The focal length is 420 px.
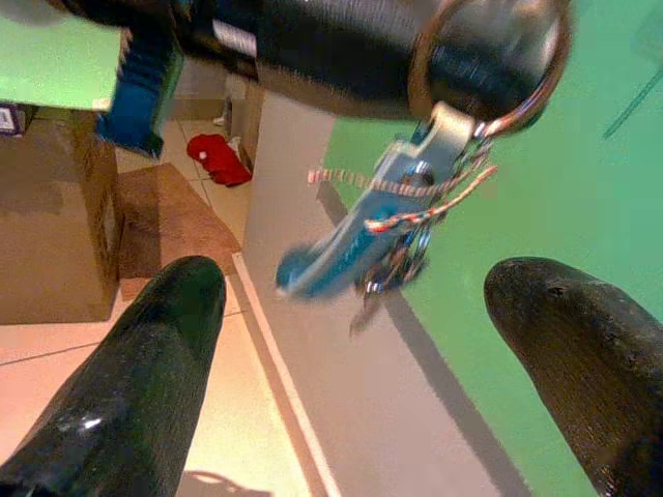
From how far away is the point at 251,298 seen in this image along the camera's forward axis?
955 mm

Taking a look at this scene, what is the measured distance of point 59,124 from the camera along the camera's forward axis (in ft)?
2.22

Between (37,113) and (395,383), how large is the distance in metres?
0.67

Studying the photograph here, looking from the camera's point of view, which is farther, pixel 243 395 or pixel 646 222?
pixel 243 395

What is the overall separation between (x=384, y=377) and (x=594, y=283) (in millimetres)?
474

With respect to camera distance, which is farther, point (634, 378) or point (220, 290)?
point (220, 290)

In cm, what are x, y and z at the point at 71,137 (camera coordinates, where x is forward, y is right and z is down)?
(70.9, -44.1, -17.9)

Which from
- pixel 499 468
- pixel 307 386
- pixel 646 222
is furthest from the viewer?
pixel 307 386

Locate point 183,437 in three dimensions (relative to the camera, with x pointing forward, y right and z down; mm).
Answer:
(73, -26, 35)

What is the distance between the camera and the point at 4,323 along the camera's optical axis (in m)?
0.89

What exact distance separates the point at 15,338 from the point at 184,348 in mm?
1021

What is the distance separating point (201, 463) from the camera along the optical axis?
0.80m

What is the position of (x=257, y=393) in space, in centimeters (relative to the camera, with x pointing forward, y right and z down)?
(89.7, -15.7, 32.7)

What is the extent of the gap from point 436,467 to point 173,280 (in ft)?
1.52

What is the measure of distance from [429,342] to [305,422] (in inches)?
18.07

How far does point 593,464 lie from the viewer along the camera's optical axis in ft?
0.23

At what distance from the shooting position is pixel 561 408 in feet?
0.25

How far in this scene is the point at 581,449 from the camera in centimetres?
7.3

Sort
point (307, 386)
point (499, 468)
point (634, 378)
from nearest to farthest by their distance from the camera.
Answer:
1. point (634, 378)
2. point (499, 468)
3. point (307, 386)

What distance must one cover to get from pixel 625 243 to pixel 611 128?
0.236 feet

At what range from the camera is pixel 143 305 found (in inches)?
3.02

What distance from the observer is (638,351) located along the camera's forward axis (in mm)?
64

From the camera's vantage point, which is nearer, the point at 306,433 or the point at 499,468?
the point at 499,468
